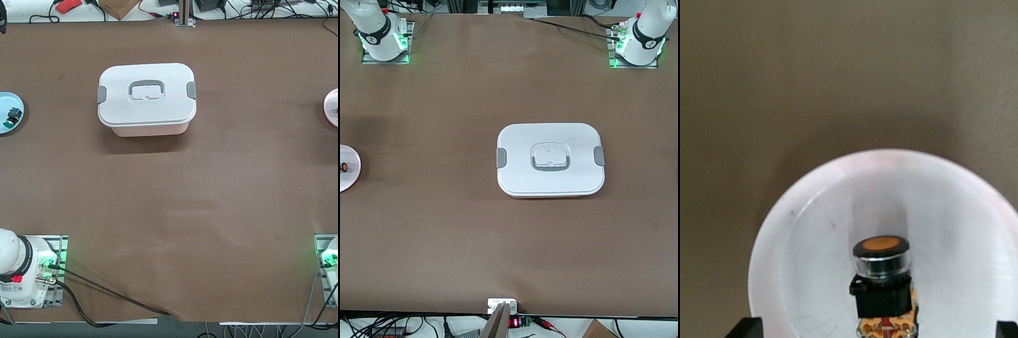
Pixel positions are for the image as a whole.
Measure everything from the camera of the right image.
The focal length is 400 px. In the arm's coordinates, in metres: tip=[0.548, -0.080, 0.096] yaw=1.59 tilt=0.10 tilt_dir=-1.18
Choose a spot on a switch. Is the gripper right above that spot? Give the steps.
Switch: at (883, 293)
Where the gripper would land: (900, 270)
Offset right in the image ~ -0.010 m
Offset up in the image ~ -0.013 m
Image right, in the arm's axes = (cos(yaw), sin(yaw)) = (cos(1.59), sin(1.59)) = (-0.019, 1.000)
Image up, in the arm's axes = (-sin(yaw), cos(yaw)) = (-1.000, -0.019)
Move = offset right * image right + offset up * image up = -0.010 * (-0.019, 1.000) + (-0.013) * (-1.000, -0.019) = (0.013, -0.010) m
New position = tip + move = (0.548, -0.080) + (0.013, -0.010) = (0.561, -0.090) m
Length of the move = sqrt(0.013**2 + (-0.010)**2) = 0.016 m
Lined up (within 0.02 m)? 0.016 < 0.02, so yes
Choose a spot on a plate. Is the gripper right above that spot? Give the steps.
Plate: at (989, 235)
Where the gripper would land: (900, 270)
Offset right in the image ~ 0.053 m
Offset up in the image ~ 0.017 m
Image right, in the arm's axes = (cos(yaw), sin(yaw)) = (cos(1.59), sin(1.59)) = (-0.019, 1.000)
Image up, in the arm's axes = (-sin(yaw), cos(yaw)) = (-1.000, -0.019)
Move = offset right * image right + offset up * image up = 0.053 * (-0.019, 1.000) + 0.017 * (-1.000, -0.019) = (-0.018, 0.053) m
New position = tip + move = (0.548, -0.080) + (-0.018, 0.053) = (0.530, -0.027) m
Length of the move = sqrt((-0.018)**2 + 0.053**2) = 0.056 m
Lined up (within 0.02 m)? 0.056 >= 0.02, so no
